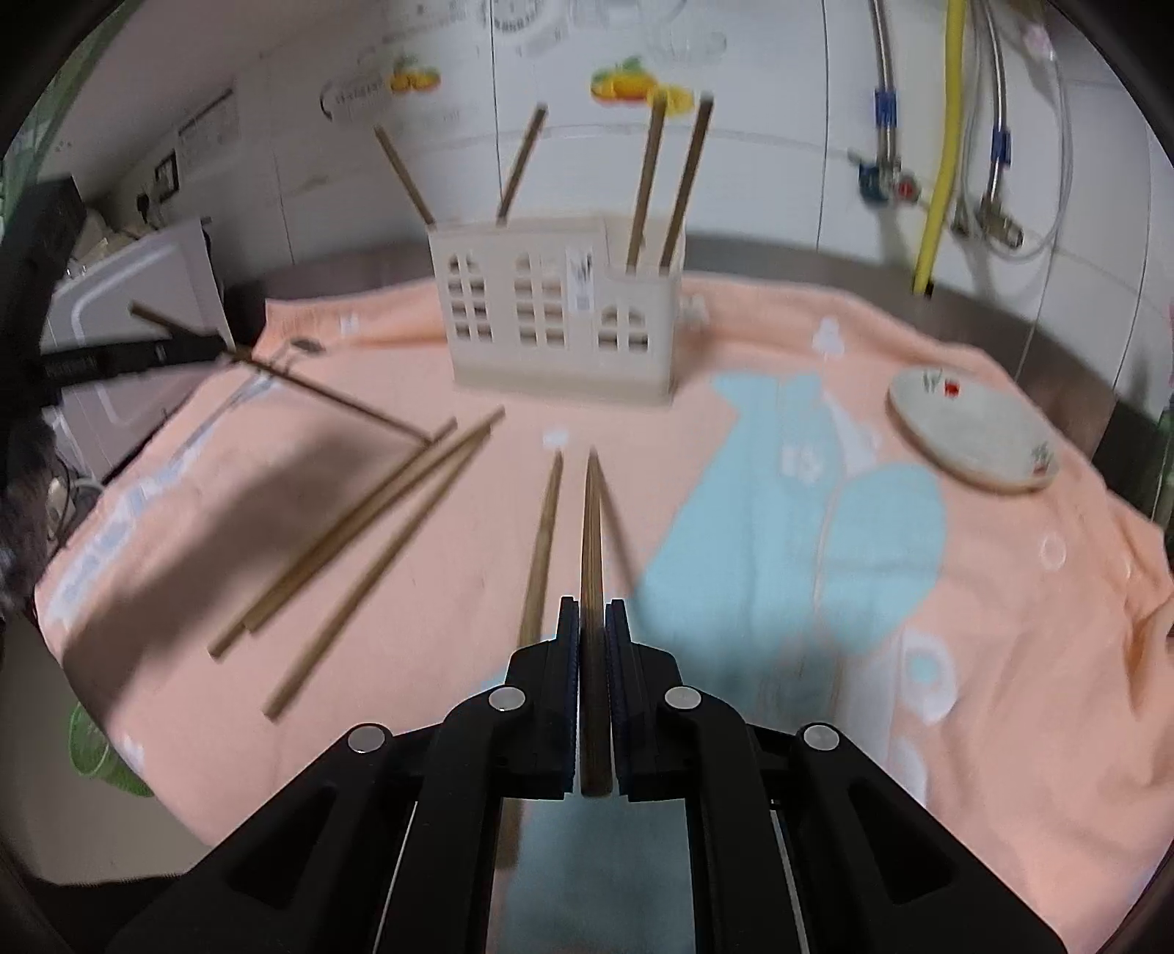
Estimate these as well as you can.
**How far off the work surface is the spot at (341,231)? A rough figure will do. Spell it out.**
fourteen centimetres

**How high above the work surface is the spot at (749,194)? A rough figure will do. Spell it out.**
sixteen centimetres

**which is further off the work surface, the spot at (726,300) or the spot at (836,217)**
the spot at (836,217)

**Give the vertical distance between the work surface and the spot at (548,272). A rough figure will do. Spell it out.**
ten centimetres

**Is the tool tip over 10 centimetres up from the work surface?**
no

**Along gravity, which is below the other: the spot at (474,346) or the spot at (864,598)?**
the spot at (864,598)

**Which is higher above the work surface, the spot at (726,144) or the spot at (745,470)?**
the spot at (726,144)

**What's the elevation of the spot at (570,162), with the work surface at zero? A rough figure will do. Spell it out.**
nineteen centimetres

